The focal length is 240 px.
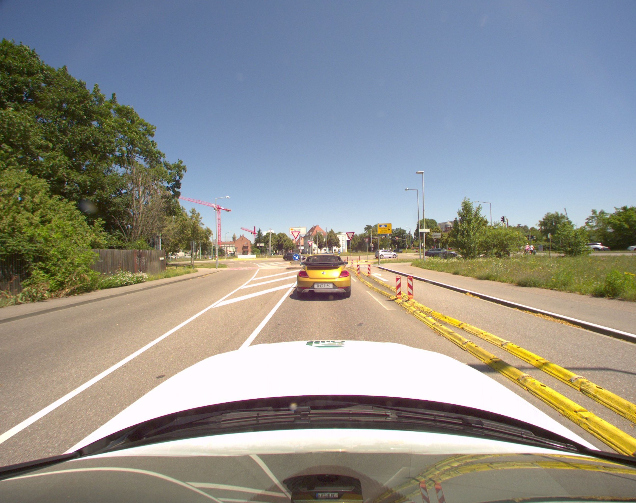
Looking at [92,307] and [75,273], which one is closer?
[92,307]

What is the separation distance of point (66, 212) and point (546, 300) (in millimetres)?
19534

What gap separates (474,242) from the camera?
74.6ft

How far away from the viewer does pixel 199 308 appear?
6.89 m

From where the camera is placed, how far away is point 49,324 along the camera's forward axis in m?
5.89

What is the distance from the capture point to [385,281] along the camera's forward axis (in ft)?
39.6

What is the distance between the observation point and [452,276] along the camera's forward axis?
12.1 metres

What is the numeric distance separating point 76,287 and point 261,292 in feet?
25.5

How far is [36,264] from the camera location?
9192 mm

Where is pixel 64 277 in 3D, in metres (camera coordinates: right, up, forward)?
(-10.81, -1.14, 9.97)

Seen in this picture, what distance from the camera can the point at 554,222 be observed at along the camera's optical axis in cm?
7244

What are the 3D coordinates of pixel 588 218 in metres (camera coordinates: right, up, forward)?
(53.04, 6.20, 47.54)

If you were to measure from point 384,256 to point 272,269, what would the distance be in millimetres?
23538

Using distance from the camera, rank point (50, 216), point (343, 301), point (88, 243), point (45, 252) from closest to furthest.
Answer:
point (343, 301)
point (45, 252)
point (50, 216)
point (88, 243)

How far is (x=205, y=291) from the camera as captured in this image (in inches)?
404

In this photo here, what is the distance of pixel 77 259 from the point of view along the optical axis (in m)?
10.2

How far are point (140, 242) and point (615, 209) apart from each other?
233ft

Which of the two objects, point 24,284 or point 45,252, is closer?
point 24,284

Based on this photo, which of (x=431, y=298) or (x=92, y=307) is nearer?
(x=431, y=298)

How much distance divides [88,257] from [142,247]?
18.9ft

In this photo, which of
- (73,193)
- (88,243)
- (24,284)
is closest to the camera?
(24,284)

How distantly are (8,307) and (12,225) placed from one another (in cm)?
459

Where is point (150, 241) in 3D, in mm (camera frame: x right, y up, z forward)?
(-13803, 678, 19105)
